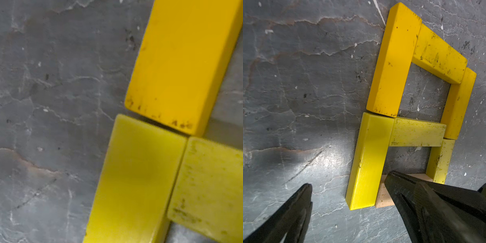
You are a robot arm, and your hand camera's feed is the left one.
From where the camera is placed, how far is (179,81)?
0.09 meters

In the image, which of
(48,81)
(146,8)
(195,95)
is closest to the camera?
(195,95)

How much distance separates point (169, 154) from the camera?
0.09 meters

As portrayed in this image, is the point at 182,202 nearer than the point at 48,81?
Yes

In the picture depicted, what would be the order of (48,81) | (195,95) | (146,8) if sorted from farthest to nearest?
(48,81)
(146,8)
(195,95)

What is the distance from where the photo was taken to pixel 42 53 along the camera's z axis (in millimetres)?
143

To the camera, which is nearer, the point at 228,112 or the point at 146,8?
the point at 228,112

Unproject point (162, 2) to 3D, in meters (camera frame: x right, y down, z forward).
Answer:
(0.014, -0.037, 0.094)

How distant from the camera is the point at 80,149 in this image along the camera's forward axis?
126 millimetres

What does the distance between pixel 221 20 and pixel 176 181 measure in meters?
0.05

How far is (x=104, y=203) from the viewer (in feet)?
0.33

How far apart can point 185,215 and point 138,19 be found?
0.08m

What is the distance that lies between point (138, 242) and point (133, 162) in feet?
0.09

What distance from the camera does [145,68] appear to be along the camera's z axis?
0.10 metres

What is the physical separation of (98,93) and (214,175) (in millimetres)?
64

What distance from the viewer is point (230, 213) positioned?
0.252 ft

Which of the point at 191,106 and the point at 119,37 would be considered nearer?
the point at 191,106

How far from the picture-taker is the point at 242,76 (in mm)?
91

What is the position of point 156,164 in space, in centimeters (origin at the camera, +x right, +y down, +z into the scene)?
(1.2, 1.4, 9.0)

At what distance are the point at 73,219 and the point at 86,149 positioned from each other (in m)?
0.03

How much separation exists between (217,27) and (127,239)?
0.07 meters

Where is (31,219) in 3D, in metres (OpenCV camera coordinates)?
(-0.045, 0.048, 0.139)

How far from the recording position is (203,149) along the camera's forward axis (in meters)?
0.08
